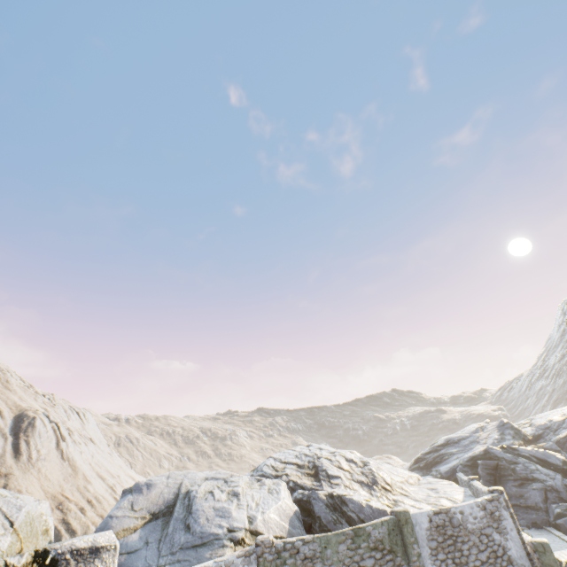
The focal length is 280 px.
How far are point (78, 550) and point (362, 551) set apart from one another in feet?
34.9

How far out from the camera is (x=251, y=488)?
16.0m

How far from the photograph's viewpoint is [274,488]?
16.0 meters

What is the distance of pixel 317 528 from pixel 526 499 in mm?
16557

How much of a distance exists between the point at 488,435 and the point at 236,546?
1110 inches

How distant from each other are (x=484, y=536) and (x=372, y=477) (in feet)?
26.7

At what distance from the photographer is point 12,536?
360 inches

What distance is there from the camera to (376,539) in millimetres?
12055

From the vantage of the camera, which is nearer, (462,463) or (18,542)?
(18,542)

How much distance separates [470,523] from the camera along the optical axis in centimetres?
1334

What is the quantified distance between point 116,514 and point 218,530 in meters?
5.55

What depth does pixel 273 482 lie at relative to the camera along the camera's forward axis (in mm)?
16844

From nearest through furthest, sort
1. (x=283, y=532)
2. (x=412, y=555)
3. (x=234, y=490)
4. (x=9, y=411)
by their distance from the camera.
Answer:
(x=412, y=555) < (x=283, y=532) < (x=234, y=490) < (x=9, y=411)

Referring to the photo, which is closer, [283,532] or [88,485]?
[283,532]

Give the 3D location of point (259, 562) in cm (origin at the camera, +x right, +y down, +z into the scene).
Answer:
(-93, 1058, 1077)

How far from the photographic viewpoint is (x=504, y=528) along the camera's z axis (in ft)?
44.5

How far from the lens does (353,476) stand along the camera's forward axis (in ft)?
68.2

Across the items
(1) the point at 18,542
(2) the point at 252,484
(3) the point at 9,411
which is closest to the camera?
(1) the point at 18,542

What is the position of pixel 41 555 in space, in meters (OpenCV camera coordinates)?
(-7.69, 8.64, 8.99)

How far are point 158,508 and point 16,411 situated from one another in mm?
30613

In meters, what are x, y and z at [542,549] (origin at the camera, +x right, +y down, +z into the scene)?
(11.85, 12.18, 12.97)

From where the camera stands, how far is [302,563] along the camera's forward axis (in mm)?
11047

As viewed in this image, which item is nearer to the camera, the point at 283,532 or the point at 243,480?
the point at 283,532
